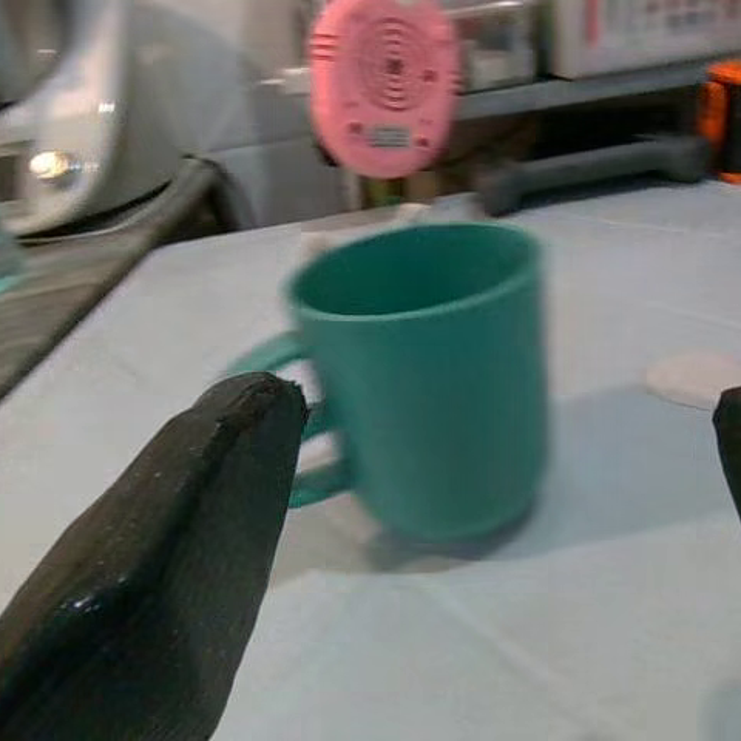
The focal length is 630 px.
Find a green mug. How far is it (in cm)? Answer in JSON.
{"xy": [420, 317], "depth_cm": 16.0}
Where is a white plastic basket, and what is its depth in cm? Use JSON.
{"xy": [598, 37], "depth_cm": 54.8}
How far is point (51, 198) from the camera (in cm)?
63.2
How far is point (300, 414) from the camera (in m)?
0.10
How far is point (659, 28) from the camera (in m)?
0.55
